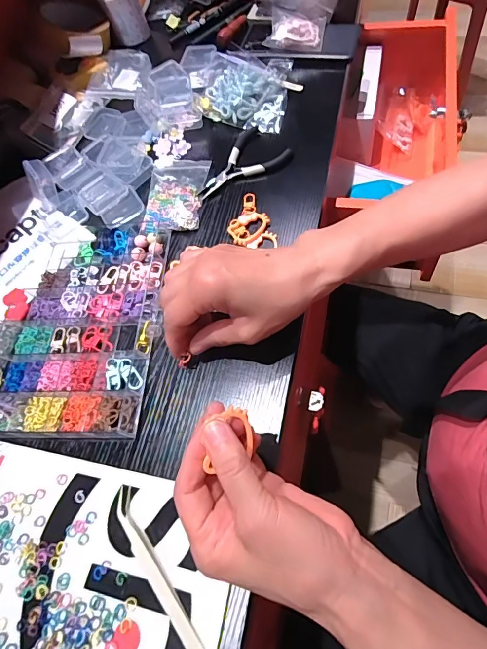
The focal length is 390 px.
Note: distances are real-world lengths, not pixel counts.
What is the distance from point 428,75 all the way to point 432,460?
60.3 cm

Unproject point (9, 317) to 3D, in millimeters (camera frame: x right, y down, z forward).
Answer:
(-232, -11, 413)

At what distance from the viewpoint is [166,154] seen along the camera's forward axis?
0.46m

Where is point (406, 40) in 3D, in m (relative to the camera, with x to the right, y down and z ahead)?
(0.258, -0.450, 0.550)

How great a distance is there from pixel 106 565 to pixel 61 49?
596 millimetres

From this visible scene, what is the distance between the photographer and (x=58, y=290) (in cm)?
41.0

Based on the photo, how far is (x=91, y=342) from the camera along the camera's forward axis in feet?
1.24

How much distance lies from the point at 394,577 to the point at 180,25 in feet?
2.36

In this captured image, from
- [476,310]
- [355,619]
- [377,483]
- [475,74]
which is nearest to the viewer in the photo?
[355,619]

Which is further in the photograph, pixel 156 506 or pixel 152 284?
pixel 152 284

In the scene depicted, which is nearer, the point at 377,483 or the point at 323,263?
the point at 323,263

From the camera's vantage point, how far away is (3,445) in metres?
0.36

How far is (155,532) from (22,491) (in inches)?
4.63

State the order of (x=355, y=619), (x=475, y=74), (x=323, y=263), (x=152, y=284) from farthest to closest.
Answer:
(x=475, y=74), (x=152, y=284), (x=323, y=263), (x=355, y=619)

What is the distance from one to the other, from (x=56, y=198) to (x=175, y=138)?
15.7 centimetres

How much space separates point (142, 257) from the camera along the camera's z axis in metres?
0.40

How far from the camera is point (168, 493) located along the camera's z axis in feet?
1.04

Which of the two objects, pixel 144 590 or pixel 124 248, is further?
pixel 124 248

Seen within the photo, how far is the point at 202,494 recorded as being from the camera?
0.856 feet

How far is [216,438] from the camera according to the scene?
244mm

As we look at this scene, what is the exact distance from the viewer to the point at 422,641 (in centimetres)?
22.3

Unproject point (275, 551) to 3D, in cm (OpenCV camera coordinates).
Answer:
(1.8, 12.0, 21.9)

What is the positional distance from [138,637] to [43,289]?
0.31m
